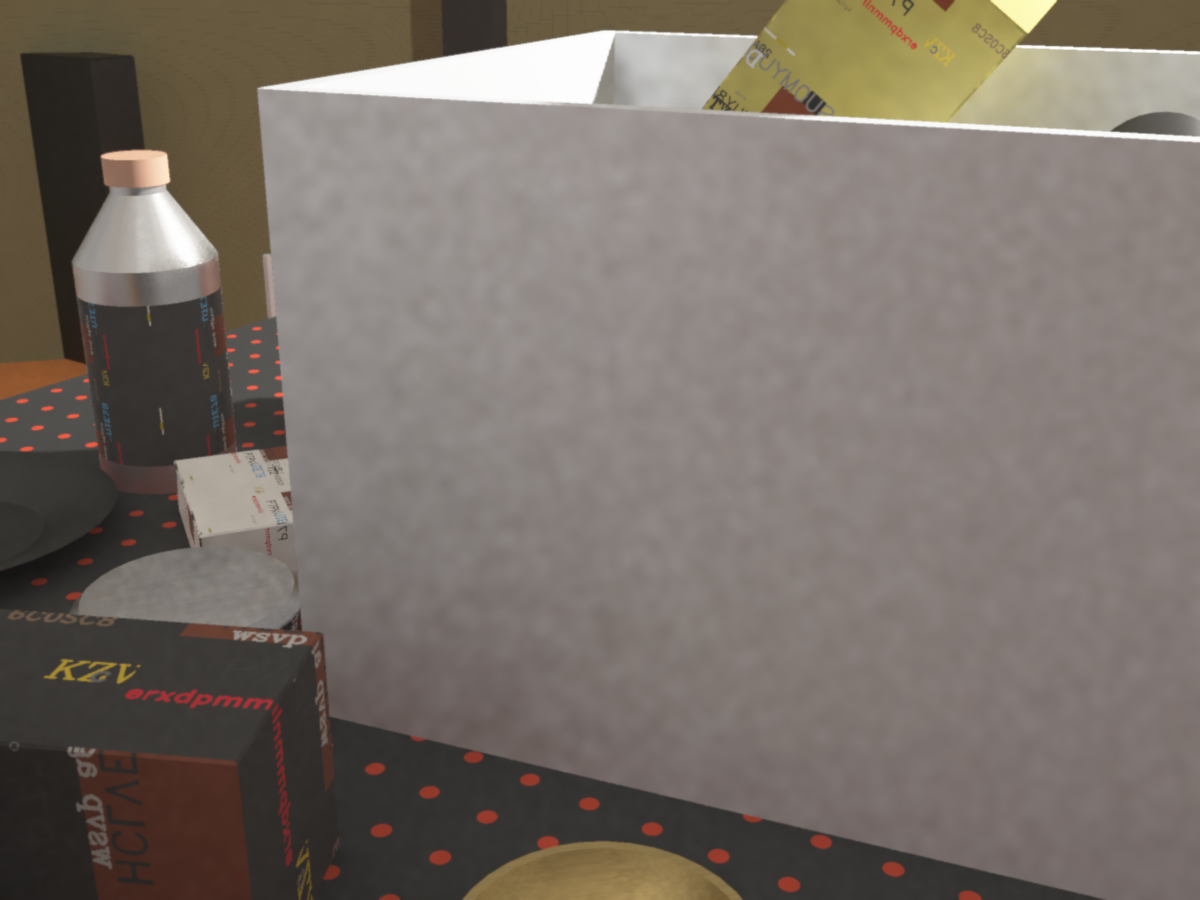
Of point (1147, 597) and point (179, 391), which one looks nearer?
point (1147, 597)

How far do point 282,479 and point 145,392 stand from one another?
9.1 centimetres

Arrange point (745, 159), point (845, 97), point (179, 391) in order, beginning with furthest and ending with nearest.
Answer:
1. point (179, 391)
2. point (845, 97)
3. point (745, 159)

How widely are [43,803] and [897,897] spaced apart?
0.785 feet

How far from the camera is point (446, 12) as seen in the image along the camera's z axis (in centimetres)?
320.0

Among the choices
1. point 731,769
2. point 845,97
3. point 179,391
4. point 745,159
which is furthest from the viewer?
point 179,391

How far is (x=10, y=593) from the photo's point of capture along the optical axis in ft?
1.831

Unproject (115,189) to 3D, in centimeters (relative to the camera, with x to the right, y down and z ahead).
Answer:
(-23.2, -12.5, 62.6)

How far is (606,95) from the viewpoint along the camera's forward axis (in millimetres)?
648

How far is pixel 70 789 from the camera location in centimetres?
32.6

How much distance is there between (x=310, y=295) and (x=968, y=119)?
33.9 cm

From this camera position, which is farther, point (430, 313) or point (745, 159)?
point (430, 313)

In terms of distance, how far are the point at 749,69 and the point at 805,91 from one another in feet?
0.061

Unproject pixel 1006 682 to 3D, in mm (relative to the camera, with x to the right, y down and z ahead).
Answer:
(117, 67, 374)

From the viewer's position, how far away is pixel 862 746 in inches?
15.68

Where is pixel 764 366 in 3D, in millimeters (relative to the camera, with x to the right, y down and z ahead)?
(46, -24, 368)

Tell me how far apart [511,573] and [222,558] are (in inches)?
5.89

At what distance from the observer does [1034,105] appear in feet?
1.936

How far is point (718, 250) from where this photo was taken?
0.361 metres

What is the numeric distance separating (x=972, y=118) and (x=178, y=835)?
0.463m

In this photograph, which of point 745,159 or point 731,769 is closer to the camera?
point 745,159

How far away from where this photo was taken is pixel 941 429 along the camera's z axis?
0.356m

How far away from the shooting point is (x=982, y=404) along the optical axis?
0.350m
